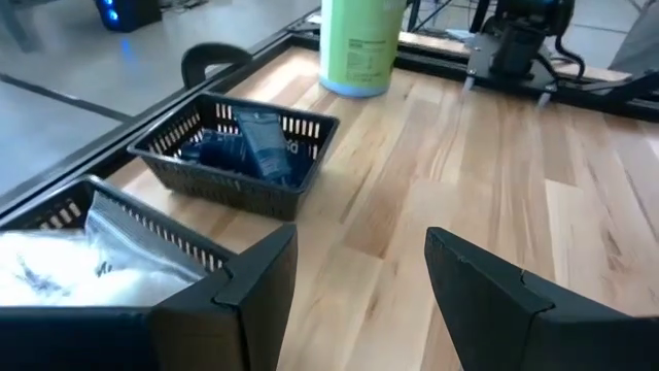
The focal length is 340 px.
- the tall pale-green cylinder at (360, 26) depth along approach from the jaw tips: 349 mm
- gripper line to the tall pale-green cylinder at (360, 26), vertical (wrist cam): up: 103 mm
